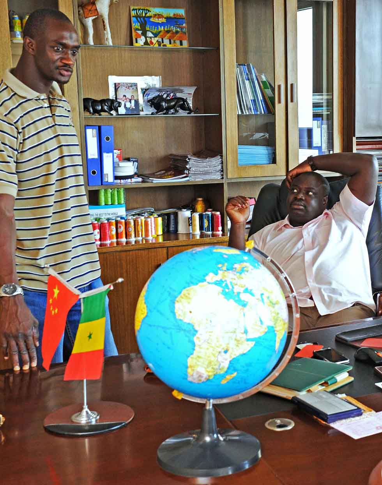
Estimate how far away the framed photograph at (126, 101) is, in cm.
356.6
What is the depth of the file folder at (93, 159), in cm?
330.9
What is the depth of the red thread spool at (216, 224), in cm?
358.8
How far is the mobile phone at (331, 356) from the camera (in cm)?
151.6
